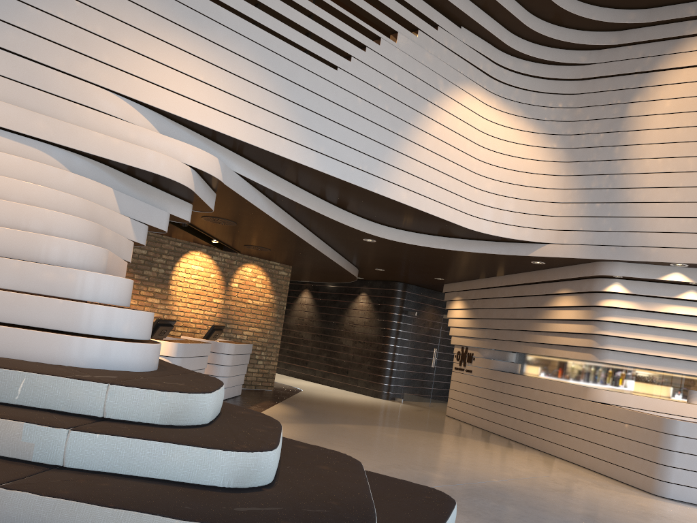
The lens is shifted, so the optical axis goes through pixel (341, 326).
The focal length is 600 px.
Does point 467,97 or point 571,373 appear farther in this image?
point 571,373

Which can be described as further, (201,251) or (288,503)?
(201,251)

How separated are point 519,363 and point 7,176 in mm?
8533

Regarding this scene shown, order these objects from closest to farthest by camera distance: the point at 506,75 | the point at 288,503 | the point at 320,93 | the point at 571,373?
the point at 288,503
the point at 320,93
the point at 506,75
the point at 571,373

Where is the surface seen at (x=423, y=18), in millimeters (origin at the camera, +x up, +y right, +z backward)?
(3556, 940, -6923)

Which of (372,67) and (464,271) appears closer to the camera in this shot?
(372,67)

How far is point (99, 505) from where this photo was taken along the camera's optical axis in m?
2.18

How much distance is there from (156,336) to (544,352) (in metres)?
5.70

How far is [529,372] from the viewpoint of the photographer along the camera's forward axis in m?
10.2

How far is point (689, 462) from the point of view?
675 cm

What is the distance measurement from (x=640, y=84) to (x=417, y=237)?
3.30m

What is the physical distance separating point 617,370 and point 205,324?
22.5ft

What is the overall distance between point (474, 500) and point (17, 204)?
14.0ft

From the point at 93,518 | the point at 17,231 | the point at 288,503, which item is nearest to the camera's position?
the point at 93,518

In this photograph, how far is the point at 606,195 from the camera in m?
7.50

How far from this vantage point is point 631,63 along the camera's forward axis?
745cm

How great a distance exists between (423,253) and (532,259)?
1675mm

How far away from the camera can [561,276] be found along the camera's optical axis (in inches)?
333

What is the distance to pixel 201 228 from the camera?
344 inches

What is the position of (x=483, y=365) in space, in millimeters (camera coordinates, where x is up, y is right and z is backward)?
(-716, 2615, -11047)

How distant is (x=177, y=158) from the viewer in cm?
501

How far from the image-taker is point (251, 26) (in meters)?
5.35

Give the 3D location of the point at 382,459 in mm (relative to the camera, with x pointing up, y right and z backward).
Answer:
(-1469, 450, -6637)
